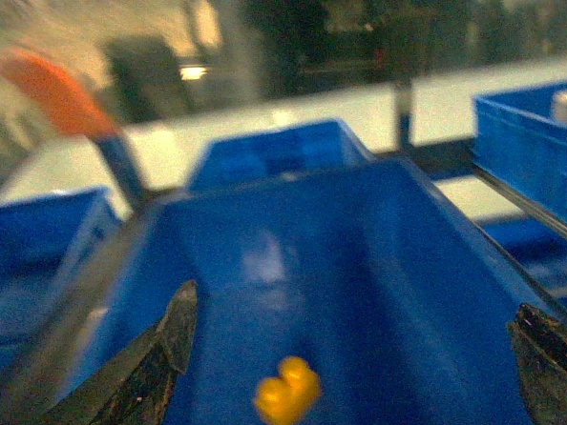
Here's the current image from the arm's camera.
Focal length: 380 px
The distance from the fingertips to the yellow block is 312 millimeters.
